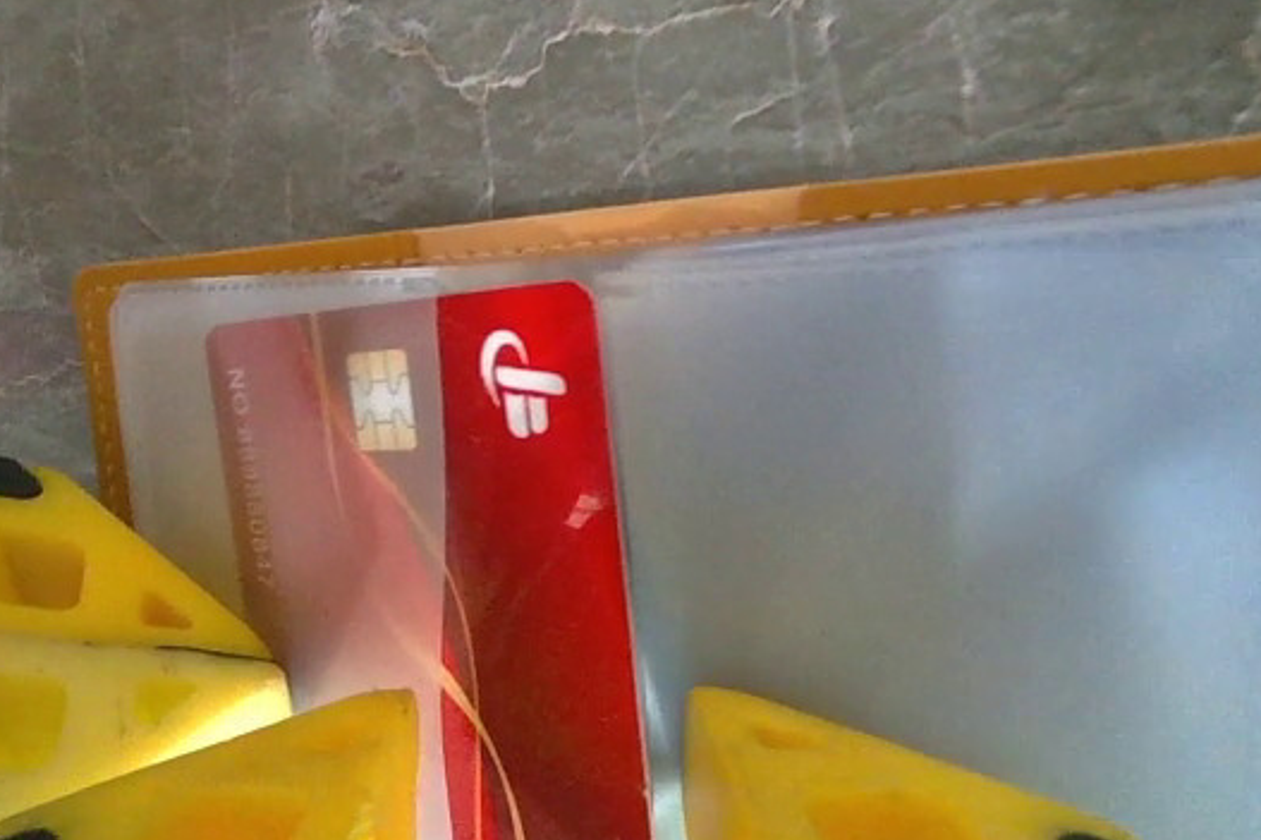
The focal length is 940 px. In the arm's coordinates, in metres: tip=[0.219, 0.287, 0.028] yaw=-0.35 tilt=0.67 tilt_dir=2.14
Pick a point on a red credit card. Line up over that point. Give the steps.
Red credit card: pixel (422, 475)
Where the gripper would land: (569, 723)
Offset right in the image ≈ -0.017 m
Offset up in the image ≈ 0.025 m
Image right, in the arm's axes = (cos(yaw), sin(yaw)) = (cos(-0.35), sin(-0.35)) = (0.939, -0.343)
Image up, in the arm's axes = (-sin(yaw), cos(yaw)) = (0.343, 0.939)
Move = offset right × image right + offset up × image up = -0.017 × (0.939, -0.343) + 0.025 × (0.343, 0.939) = (-0.007, 0.029) m
Target = tip + move = (0.219, 0.287) + (-0.007, 0.029) = (0.212, 0.316) m
Length of the move = √((-0.007)² + 0.029²) = 0.030 m
Lined up before moving (within 0.02 m)? 0.030 ≥ 0.02, so no
